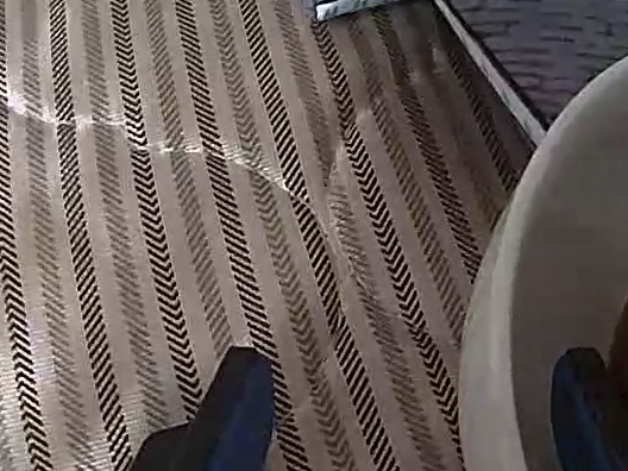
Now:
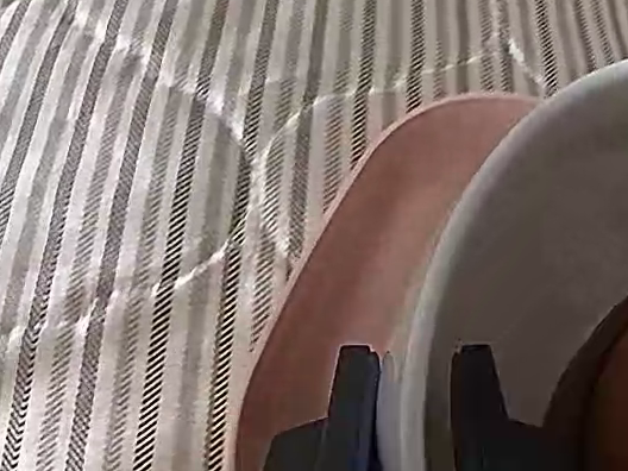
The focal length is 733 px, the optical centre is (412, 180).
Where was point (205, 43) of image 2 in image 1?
out of view
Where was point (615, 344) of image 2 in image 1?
on the gripper
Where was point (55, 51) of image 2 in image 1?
out of view
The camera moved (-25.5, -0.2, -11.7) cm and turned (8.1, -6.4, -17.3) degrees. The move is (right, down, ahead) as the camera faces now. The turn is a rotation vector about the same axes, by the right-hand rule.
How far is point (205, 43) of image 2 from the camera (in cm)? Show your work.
Same point in image 1: out of view, so can't triangulate
Depth by eye ≈ 21.2 cm
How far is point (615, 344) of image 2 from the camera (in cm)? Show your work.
Same point in image 1: it moves with the camera, so can't triangulate
Depth by eye ≈ 10.1 cm
